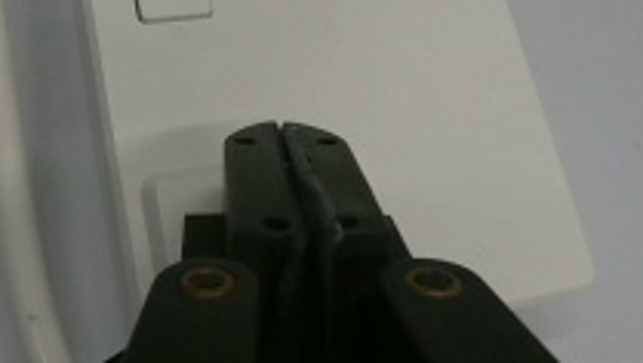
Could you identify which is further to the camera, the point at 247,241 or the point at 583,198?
the point at 583,198

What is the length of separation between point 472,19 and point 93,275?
9.1 centimetres

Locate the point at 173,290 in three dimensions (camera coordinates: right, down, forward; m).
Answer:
(-0.016, 0.012, 0.070)

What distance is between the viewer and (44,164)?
0.128 meters

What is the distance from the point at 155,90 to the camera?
0.115m

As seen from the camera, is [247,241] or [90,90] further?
[90,90]

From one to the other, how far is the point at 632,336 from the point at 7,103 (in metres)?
0.142

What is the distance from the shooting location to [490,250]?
12.6 cm

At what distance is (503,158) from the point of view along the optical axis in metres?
0.132

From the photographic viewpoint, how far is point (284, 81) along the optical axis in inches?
4.83

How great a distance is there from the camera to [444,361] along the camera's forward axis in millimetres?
65

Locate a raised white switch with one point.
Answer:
(186, 201)

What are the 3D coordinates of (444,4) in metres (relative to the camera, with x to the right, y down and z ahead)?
(0.024, -0.036, 0.138)

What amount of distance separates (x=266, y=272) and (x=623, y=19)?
14.7 centimetres

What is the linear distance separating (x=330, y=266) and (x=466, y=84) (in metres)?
0.068

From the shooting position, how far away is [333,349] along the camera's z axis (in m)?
0.080

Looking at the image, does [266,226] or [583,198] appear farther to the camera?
[583,198]

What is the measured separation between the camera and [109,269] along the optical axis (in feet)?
0.415
